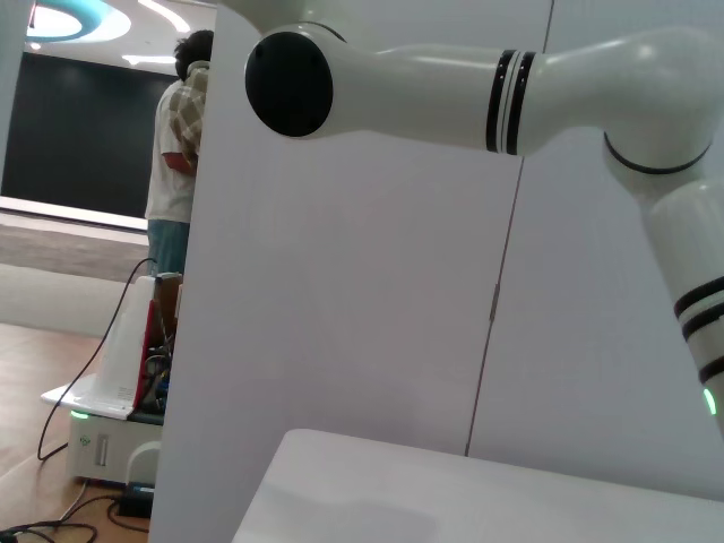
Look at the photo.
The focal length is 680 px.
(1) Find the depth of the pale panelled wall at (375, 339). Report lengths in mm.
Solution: 789 millimeters
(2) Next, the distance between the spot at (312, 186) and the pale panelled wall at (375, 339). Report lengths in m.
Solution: 0.190 meters
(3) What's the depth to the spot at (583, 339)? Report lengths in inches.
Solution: 30.3 inches
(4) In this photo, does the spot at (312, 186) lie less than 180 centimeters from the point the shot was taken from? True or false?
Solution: True
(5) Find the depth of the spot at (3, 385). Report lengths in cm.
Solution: 241.8 centimeters
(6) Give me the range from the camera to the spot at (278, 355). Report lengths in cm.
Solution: 80.0 centimeters
